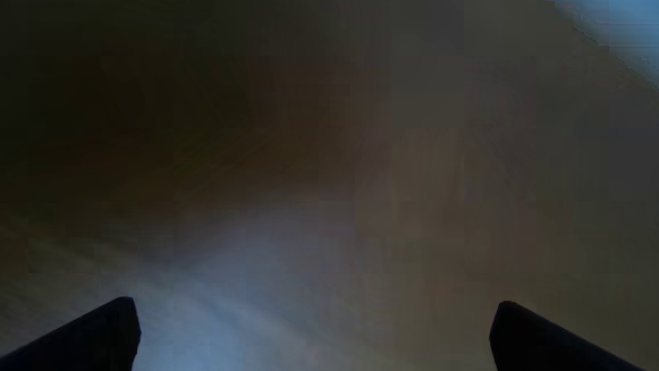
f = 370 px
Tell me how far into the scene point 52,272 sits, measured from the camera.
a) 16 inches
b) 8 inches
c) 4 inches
b
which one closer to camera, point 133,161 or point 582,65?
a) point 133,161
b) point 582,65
a
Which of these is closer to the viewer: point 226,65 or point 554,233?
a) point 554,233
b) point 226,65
b
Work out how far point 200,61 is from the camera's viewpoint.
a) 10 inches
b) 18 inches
a
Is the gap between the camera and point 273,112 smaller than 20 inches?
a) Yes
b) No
a
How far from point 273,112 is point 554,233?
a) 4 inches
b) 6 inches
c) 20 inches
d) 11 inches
d
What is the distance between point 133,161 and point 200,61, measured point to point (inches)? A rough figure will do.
3 inches
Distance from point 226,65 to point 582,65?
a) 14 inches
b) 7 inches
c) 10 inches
a
